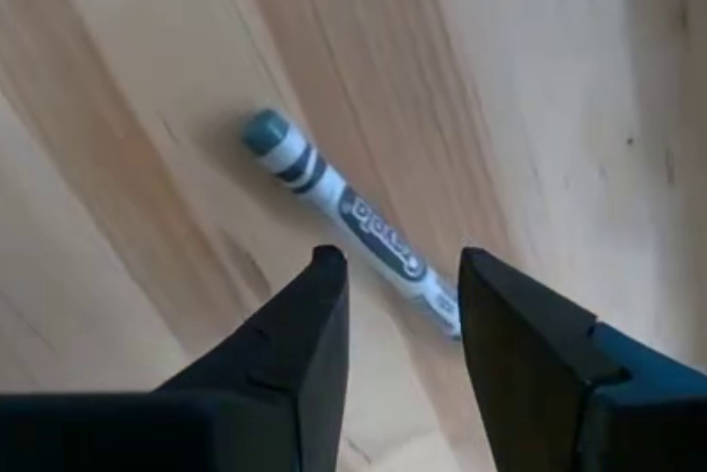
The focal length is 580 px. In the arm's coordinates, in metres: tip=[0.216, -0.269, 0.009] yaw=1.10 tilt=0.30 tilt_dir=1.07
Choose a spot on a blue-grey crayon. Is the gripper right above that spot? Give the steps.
Blue-grey crayon: at (348, 217)
Where the gripper would land: (387, 238)
Error right in the image ≈ -0.009 m
Error up in the image ≈ 0.006 m
Image right, in the arm's axes = (cos(yaw), sin(yaw)) = (cos(1.10), sin(1.10)) = (0.454, 0.891)
Image up, in the arm's axes = (-sin(yaw), cos(yaw)) = (-0.891, 0.454)
Move = error right × image right + error up × image up = -0.009 × (0.454, 0.891) + 0.006 × (-0.891, 0.454) = (-0.009, -0.005) m
Target = tip + move = (0.216, -0.269) + (-0.009, -0.005) = (0.207, -0.274) m
Length of the move = √((-0.009)² + (-0.005)²) = 0.010 m
Lined up (within 0.02 m)? 0.010 < 0.02, so yes
